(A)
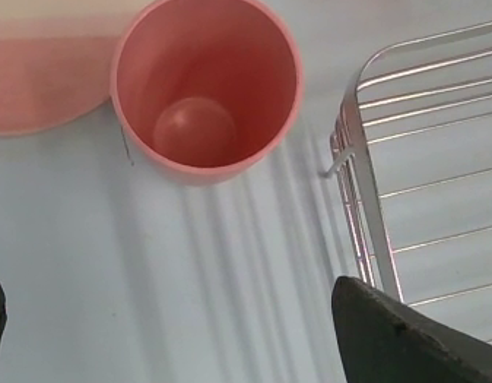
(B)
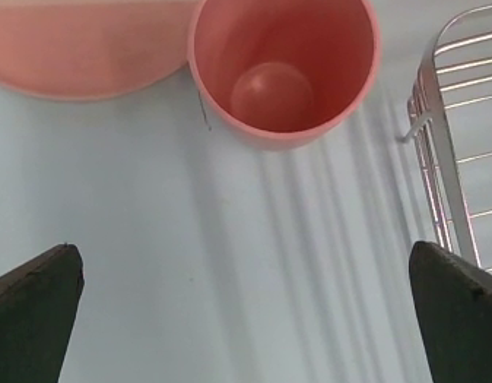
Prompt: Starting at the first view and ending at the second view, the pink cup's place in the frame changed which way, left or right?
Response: right

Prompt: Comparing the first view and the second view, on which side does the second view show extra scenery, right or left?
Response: left

